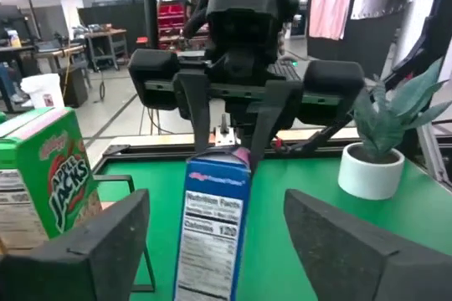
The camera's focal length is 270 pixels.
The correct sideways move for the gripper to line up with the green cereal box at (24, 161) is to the left.
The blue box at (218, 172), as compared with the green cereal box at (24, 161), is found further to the right in the image.
